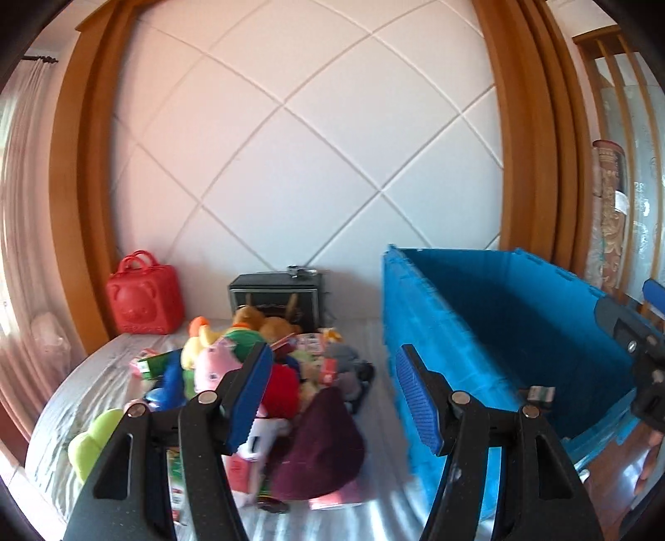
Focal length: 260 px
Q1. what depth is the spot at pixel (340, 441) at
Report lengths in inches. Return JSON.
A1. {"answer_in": 11.8}

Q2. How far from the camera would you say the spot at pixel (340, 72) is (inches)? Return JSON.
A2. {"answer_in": 24.2}

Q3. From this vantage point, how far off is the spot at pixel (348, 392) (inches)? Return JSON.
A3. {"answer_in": 19.1}

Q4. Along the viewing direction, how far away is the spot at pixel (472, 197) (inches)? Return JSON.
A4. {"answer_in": 29.7}

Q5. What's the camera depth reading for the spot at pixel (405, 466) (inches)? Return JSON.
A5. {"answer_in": 13.6}

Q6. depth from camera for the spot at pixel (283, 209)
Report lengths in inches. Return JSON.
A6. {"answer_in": 30.3}

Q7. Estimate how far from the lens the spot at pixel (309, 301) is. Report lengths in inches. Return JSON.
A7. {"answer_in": 28.4}

